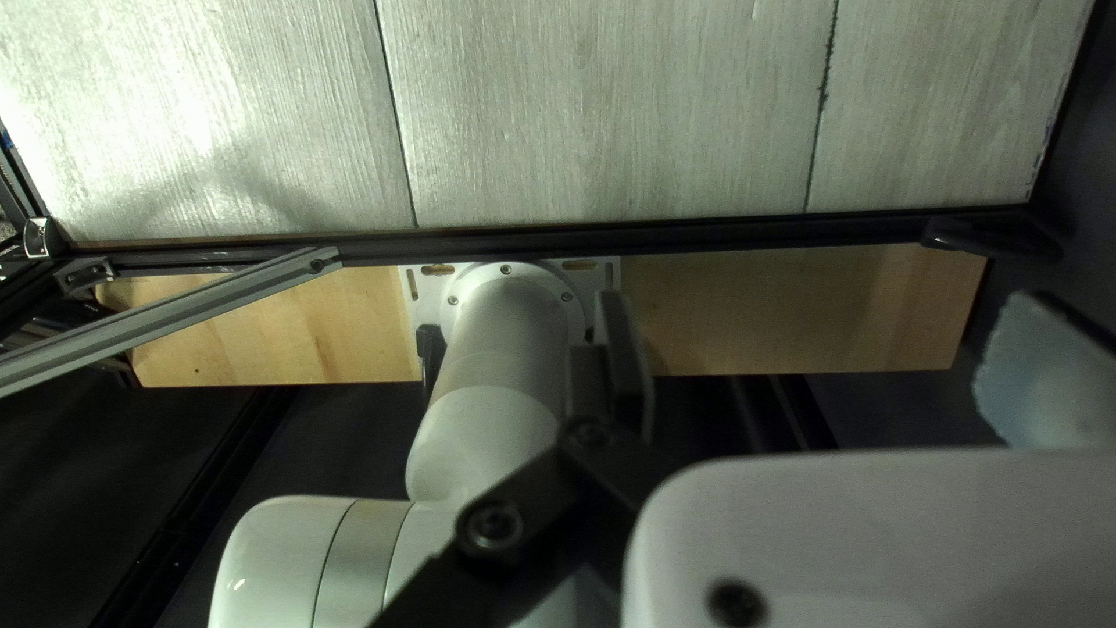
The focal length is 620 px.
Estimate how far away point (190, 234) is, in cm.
52.7
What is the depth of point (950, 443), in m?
0.588
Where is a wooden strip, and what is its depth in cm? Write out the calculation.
Position in the image: (951, 66)
Edges: (824, 105), (1058, 105)
Span in the image = 1058 − 824 = 234 px
True span ≈ 15.6 cm
Distance from the camera = focal length × true span ÷ span in the image = 620 × 15.6 ÷ 234 = 41.3 cm
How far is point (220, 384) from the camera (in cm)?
61.3
